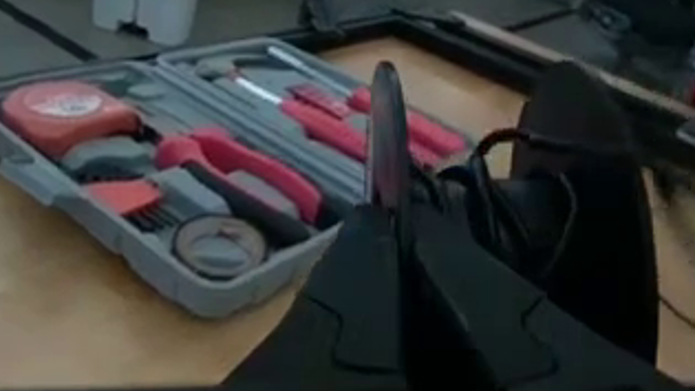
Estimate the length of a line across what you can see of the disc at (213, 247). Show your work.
Real size ~ 4.0 cm
Edge pixels: (175, 247), (265, 247)
Apparent size = 265 - 175 = 90 px
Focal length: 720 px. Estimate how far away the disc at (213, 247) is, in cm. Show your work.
Depth = focal length * real size / apparent size = 720 * 4.0 / 90 = 32.0 cm
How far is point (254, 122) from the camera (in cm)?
42.6
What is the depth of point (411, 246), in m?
0.090
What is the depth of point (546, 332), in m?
0.068
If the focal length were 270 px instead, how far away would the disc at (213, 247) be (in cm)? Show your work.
Depth = focal length * real size / apparent size = 270 * 4.0 / 90 = 12.0 cm
